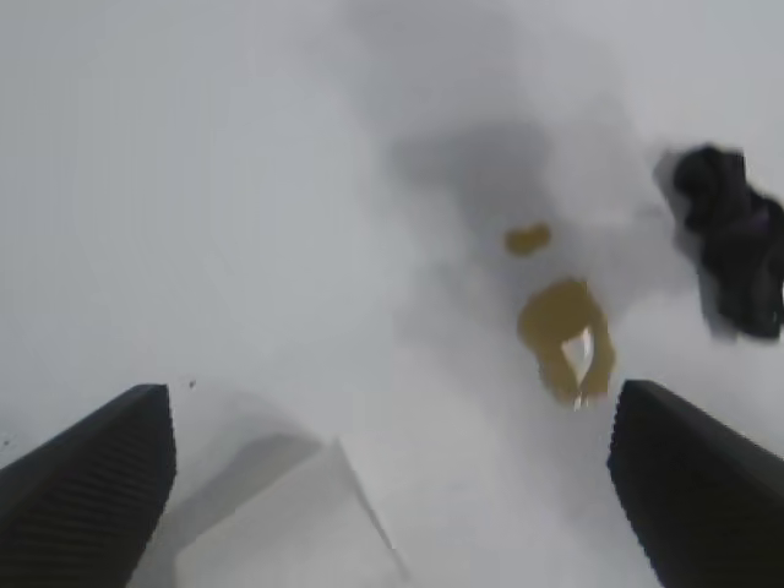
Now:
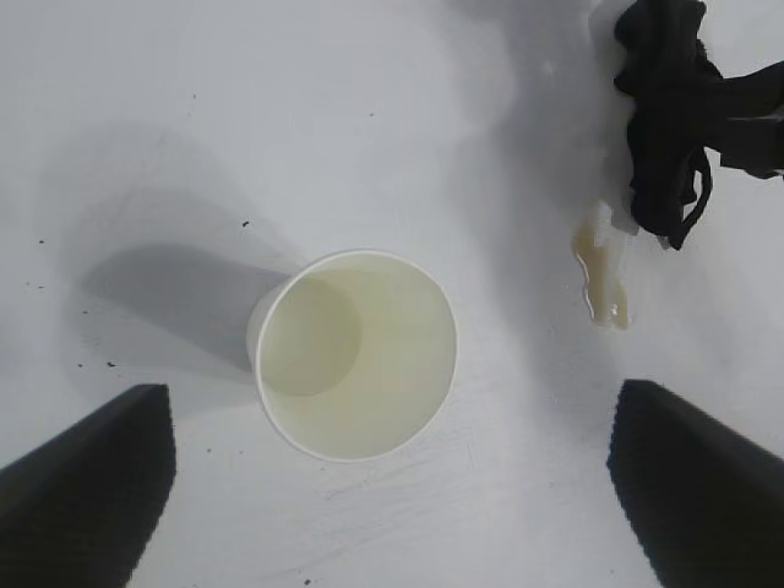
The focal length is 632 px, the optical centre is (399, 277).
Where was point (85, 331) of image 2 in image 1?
hidden
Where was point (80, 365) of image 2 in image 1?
hidden
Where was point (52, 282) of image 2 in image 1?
hidden
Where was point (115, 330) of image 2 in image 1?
hidden
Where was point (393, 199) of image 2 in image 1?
[331, 332]
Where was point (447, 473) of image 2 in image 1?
out of view
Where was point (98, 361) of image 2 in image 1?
hidden
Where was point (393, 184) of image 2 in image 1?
[328, 318]
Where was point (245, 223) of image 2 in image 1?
[188, 388]
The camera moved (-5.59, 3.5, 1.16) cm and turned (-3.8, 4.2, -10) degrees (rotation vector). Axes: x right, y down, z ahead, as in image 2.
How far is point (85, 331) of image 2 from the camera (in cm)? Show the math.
Same point in image 1: hidden, so can't triangulate
Estimated depth ~ 24.3 cm
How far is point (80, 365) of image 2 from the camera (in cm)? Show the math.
Same point in image 1: hidden, so can't triangulate
Estimated depth ~ 24.2 cm
